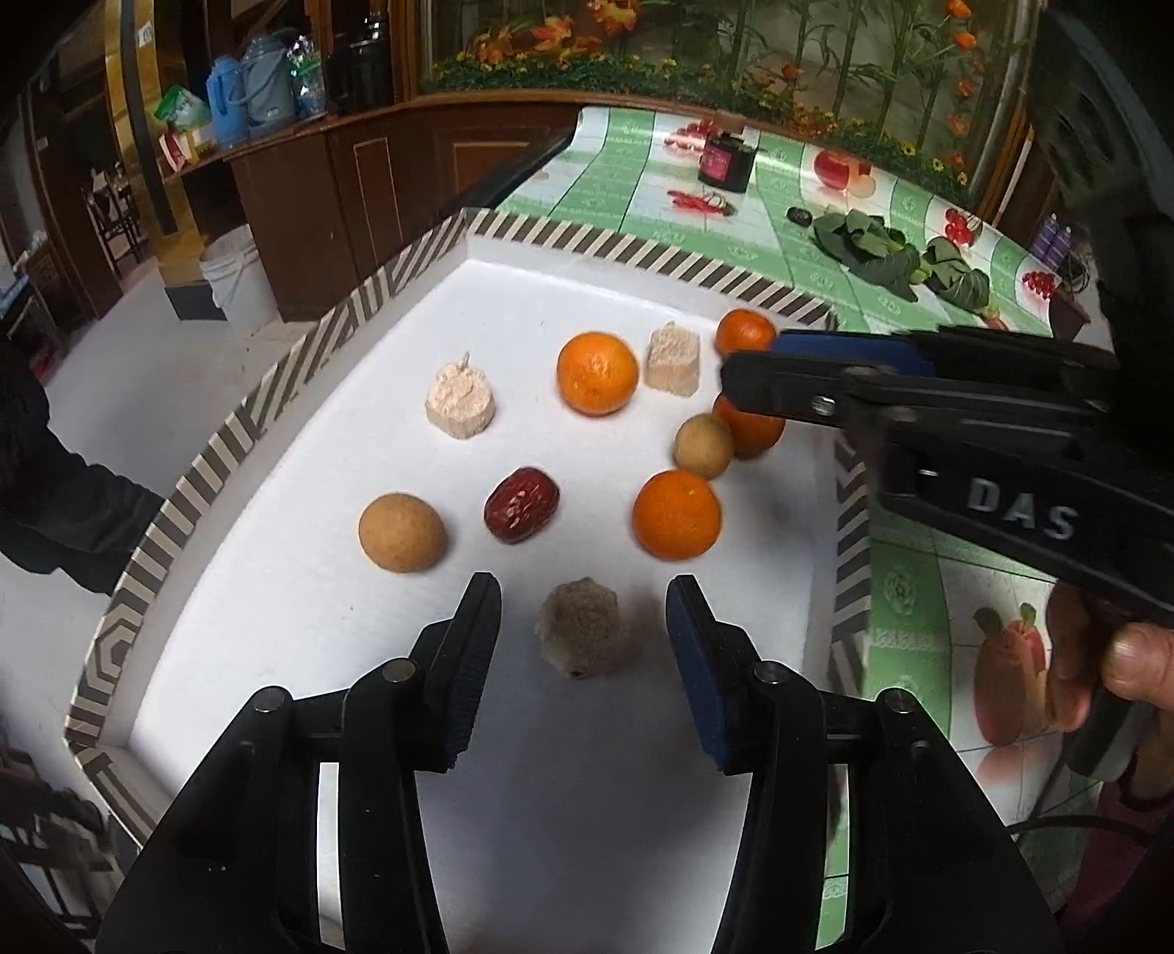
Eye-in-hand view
Looking at the tray and the rough brown fruit, what sits nearer the lens is the rough brown fruit.
Measured across, the rough brown fruit comes to 0.025 m.
